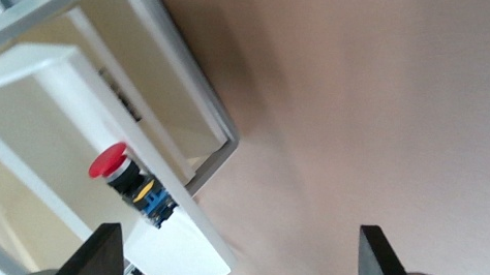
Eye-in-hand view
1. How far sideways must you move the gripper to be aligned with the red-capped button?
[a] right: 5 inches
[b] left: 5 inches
b
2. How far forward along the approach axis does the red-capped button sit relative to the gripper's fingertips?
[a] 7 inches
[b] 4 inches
a
